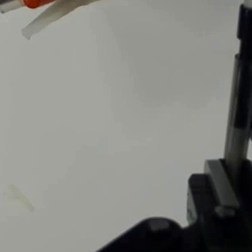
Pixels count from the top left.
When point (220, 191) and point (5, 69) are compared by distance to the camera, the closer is point (220, 191).
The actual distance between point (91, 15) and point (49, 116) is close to 10.3 centimetres.
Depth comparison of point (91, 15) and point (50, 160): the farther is point (50, 160).
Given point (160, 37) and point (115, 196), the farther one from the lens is point (115, 196).
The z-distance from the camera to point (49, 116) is 40.2 centimetres.
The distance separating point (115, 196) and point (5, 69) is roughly 14.6 centimetres.
